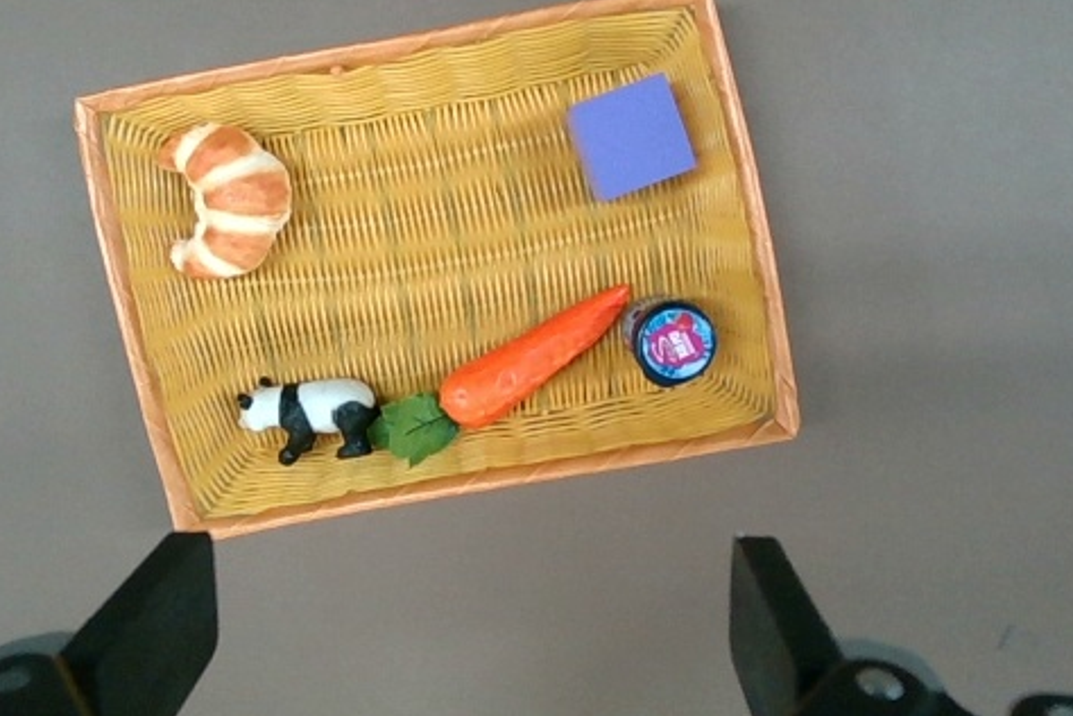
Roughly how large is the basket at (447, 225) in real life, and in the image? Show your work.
Actual span ≈ 39.6 cm
Edge pixels: (120, 325), (761, 205)
Span in the image = √((761 − 120)² + (325 − 205)²) = 652 px
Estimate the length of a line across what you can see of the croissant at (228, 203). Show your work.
Actual span ≈ 9.4 cm
Edge pixels: (219, 126), (237, 275)
Span in the image = √((237 − 219)² + (275 − 126)²) = 150 px
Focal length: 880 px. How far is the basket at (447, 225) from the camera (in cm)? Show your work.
Depth = focal length × actual span ÷ span in the image = 880 × 39.6 ÷ 652 = 53.4 cm
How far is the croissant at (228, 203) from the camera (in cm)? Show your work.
Depth = focal length × actual span ÷ span in the image = 880 × 9.4 ÷ 150 = 55.1 cm
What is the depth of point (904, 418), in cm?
59.6
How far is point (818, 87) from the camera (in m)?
0.58
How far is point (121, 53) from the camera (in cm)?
58.6
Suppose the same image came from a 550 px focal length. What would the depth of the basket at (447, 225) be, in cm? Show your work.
Depth = focal length × actual span ÷ span in the image = 550 × 39.6 ÷ 652 = 33.4 cm
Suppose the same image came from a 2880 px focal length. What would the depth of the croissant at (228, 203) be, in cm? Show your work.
Depth = focal length × actual span ÷ span in the image = 2880 × 9.4 ÷ 150 = 180.5 cm
